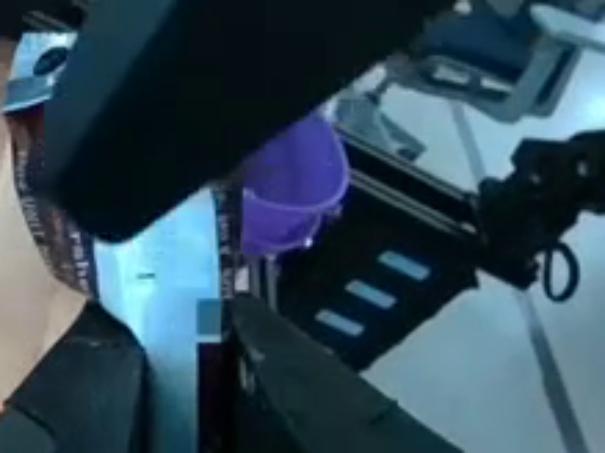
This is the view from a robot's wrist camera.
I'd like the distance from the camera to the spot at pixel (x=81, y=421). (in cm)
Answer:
7.1 cm or so.
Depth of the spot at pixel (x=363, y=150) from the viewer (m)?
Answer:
It's about 0.790 m away.
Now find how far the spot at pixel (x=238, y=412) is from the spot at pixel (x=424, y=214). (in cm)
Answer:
Best guess: 70.4 cm.
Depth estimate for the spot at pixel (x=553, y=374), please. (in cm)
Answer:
The camera is 269.1 cm from the spot at pixel (x=553, y=374).
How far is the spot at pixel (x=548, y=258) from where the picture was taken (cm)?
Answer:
Roughly 82.9 cm.
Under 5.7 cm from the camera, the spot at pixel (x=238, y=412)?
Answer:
No.
